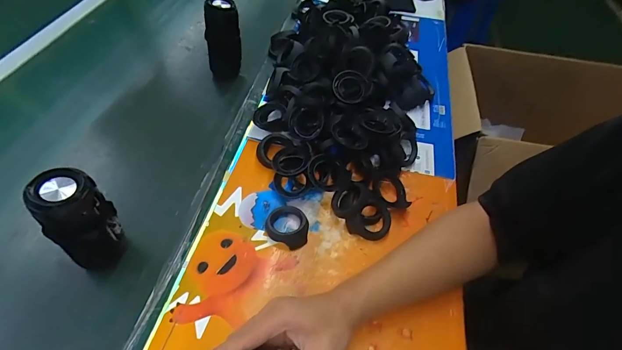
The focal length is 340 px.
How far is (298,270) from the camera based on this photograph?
46.4 cm

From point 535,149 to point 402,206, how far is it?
1.300ft

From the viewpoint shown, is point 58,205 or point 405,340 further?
point 405,340

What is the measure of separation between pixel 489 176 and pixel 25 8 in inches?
57.10

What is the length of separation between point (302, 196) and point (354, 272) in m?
0.141

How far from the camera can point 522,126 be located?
1104mm

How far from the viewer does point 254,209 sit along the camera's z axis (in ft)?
1.705

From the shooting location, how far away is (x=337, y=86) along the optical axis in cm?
59.6

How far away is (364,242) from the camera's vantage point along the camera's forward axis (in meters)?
0.494

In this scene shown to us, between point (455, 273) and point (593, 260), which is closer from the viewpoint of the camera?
point (593, 260)

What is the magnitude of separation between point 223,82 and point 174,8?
548 millimetres

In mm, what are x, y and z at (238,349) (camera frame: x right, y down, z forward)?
(-70, 169, 328)

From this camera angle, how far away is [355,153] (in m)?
0.548

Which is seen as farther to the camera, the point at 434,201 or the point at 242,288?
the point at 434,201

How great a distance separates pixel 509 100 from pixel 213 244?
1.017 meters

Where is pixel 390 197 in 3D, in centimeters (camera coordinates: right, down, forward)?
(12.9, 3.7, 54.9)

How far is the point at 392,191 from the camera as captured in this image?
0.554 metres

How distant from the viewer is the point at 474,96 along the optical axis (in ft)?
3.465

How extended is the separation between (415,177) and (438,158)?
7.0cm

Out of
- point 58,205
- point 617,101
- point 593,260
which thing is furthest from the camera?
point 617,101

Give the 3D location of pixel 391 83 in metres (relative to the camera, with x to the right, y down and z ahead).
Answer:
(0.152, -0.174, 0.641)

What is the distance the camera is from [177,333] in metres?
0.402

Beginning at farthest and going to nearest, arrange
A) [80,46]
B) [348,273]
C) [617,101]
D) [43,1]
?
1. [43,1]
2. [617,101]
3. [80,46]
4. [348,273]
